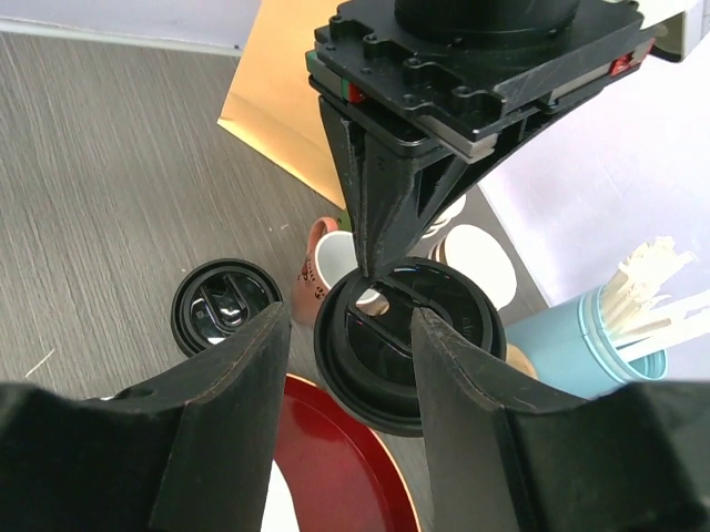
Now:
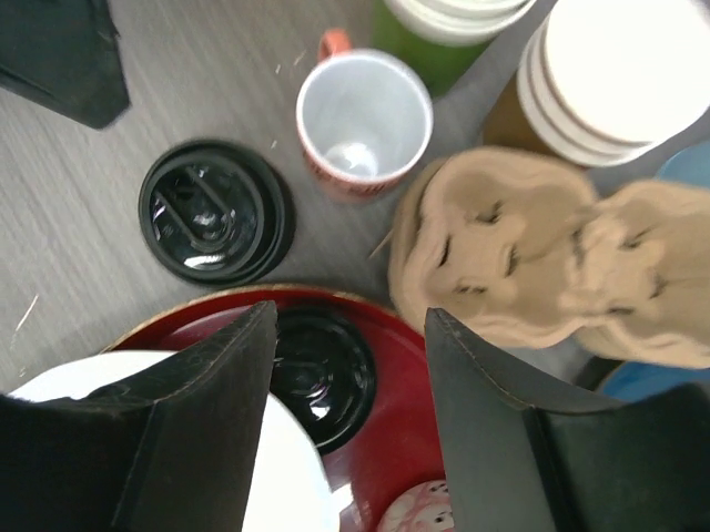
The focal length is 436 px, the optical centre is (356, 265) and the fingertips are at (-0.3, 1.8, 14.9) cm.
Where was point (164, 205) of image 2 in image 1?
[203, 297]
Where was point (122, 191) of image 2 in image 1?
[146, 282]
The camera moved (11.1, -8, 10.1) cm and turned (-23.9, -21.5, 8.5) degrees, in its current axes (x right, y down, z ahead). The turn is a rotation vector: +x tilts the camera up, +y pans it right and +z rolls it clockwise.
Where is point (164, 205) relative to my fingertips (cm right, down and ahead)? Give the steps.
Same point in image 1: (203, 297)
Lens distortion: small
Without the rotation = (203, 297) rotated by (23.9, 21.5, -8.5) degrees = (363, 121)
Parallax in x = 363 - 164 = 199 px
Pixels from centre = 363 - 356 = 7 px
Depth = (focal length * move right - pixels from centre * move ahead) / parallax = (436 * 11.1 - 7 * 10.1) / 199 = (4839.6 - 70.7) / 199 = 4768.9 / 199 = 24.0 cm
Right of the camera = (x - centre x) * depth / focal length = (164 - 356) * 24.0 / 436 = -10.6 cm
Down from the camera = (y - centre y) * depth / focal length = (205 - 265) * 24.0 / 436 = -3.3 cm
Offset = (right, down, depth) - fingertips = (-10.6, -3.3, 24.0) - (-0.3, 1.8, 14.9) = (-10.3, -5.1, 9.1) cm
Would closing now pinch that exact spot? no
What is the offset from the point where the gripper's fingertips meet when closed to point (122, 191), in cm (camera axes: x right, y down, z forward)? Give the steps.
Same point in image 1: (146, 282)
Lens distortion: small
Without the rotation = (146, 282) rotated by (23.9, 21.5, -8.5) degrees = (310, 117)
Parallax in x = 310 - 122 = 188 px
Pixels from centre = 310 - 356 = -46 px
Depth = (focal length * move right - pixels from centre * move ahead) / parallax = (436 * 11.1 - (-46) * 10.1) / 188 = (4839.6 - (-464.6)) / 188 = 5304.2 / 188 = 28.2 cm
Right of the camera ~ -15.3 cm
Down from the camera ~ -4.9 cm
Offset = (right, down, depth) - fingertips = (-15.3, -4.9, 28.2) - (-0.3, 1.8, 14.9) = (-15.0, -6.7, 13.3) cm
Would closing now pinch that exact spot? no
